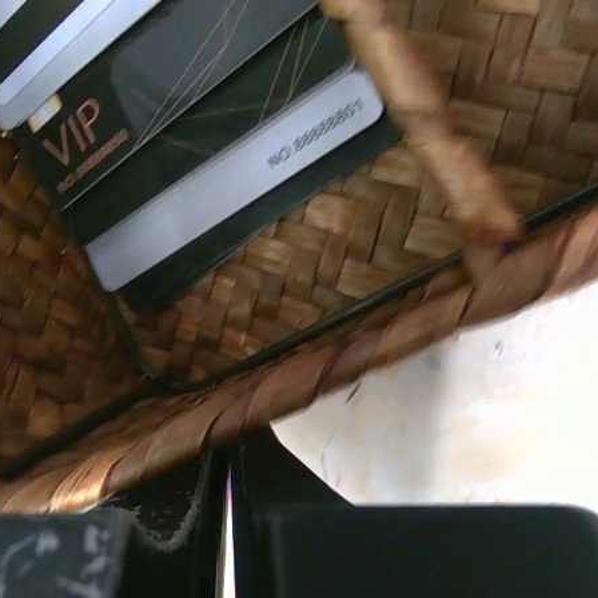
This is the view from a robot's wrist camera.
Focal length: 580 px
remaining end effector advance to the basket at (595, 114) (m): 0.026
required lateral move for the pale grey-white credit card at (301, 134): right
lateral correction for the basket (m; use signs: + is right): 0.074
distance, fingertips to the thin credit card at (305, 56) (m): 0.086
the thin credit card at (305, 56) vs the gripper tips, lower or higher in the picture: higher
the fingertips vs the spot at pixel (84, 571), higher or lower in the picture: higher
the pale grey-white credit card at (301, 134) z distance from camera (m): 0.138
